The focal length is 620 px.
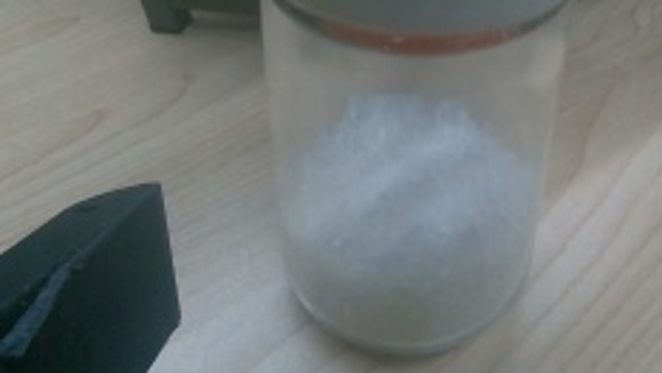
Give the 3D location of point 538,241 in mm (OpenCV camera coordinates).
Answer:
(67, 18, 189)

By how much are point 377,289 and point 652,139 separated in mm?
124

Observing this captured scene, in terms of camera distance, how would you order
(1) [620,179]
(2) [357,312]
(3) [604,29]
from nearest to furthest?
1. (2) [357,312]
2. (1) [620,179]
3. (3) [604,29]

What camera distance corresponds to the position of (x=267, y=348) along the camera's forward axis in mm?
179

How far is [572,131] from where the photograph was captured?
21.1 centimetres

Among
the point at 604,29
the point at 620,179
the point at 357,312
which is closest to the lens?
the point at 357,312

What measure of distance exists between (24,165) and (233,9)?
0.091 meters

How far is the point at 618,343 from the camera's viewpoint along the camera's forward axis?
0.559 ft

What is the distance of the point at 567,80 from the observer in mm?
225

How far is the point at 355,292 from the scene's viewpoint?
15.8 centimetres

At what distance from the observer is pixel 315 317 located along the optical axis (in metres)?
0.175

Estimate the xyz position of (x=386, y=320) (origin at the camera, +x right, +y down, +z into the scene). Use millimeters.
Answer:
(15, 36, 161)

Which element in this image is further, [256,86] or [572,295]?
[256,86]

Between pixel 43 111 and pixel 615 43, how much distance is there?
216 millimetres

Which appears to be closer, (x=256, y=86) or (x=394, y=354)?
(x=394, y=354)

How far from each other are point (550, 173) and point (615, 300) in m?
0.049

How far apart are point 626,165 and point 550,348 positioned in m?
0.074

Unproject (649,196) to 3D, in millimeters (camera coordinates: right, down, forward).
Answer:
(108, 3, 195)

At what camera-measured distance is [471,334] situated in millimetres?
171

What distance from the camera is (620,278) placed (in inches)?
7.12

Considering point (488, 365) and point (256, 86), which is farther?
point (256, 86)

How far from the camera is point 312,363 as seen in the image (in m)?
0.175

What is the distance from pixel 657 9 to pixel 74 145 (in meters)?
0.232
